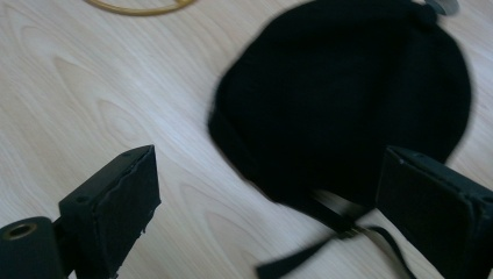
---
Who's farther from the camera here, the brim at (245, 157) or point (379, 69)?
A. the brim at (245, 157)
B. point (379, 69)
A. the brim at (245, 157)
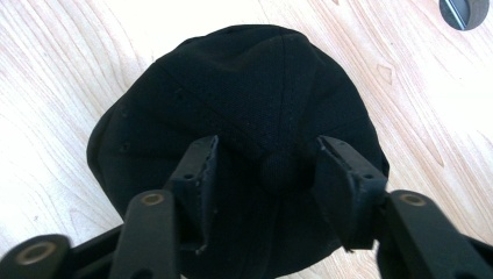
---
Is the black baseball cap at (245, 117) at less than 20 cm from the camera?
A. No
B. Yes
B. Yes
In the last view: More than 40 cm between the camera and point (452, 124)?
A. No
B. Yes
A. No
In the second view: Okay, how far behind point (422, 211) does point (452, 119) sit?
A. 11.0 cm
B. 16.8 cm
B. 16.8 cm
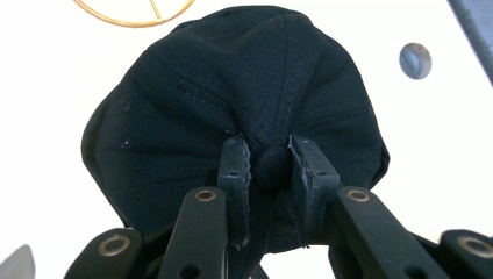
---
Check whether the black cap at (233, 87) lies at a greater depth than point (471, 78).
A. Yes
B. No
B. No
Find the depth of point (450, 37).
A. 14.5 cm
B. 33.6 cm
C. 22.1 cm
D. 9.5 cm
B. 33.6 cm
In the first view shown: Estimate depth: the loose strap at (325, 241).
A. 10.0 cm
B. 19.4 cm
B. 19.4 cm
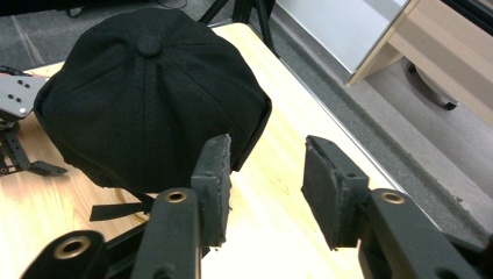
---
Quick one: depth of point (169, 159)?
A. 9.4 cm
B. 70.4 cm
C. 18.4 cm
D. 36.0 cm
C. 18.4 cm
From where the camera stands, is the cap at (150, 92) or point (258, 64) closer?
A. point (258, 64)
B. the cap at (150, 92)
B. the cap at (150, 92)
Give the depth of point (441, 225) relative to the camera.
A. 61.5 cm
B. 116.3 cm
B. 116.3 cm
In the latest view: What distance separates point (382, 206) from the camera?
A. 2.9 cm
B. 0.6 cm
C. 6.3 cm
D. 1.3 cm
C. 6.3 cm
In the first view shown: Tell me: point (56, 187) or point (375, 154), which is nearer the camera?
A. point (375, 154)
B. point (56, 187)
A. point (375, 154)
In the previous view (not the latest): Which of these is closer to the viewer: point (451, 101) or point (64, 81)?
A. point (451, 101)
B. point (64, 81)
B. point (64, 81)
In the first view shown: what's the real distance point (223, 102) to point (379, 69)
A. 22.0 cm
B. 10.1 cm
B. 10.1 cm
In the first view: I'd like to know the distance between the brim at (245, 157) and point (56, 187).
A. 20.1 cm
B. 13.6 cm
B. 13.6 cm
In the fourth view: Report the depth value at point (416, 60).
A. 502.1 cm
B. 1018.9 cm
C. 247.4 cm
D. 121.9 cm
D. 121.9 cm
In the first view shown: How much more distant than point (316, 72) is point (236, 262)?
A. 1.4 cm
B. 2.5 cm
B. 2.5 cm
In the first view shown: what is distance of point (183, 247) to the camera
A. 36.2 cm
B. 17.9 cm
B. 17.9 cm
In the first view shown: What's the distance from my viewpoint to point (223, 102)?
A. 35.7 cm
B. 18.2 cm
B. 18.2 cm
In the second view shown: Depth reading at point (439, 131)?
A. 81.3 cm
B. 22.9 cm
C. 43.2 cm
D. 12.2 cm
B. 22.9 cm
